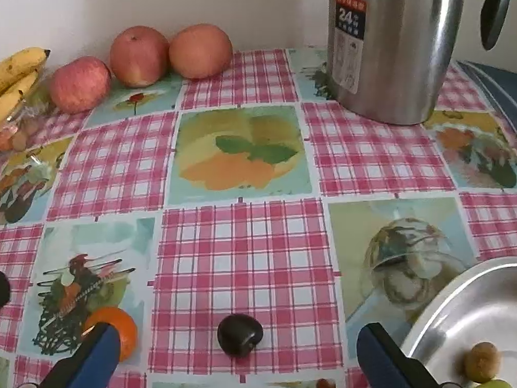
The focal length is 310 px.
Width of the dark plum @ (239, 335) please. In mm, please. around 26 mm
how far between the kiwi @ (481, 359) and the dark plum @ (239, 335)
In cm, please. around 15.3 cm
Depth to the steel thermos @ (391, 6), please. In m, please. around 0.173 m
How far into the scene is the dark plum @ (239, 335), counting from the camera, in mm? around 172 mm
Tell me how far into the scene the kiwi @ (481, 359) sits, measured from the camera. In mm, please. around 138 mm
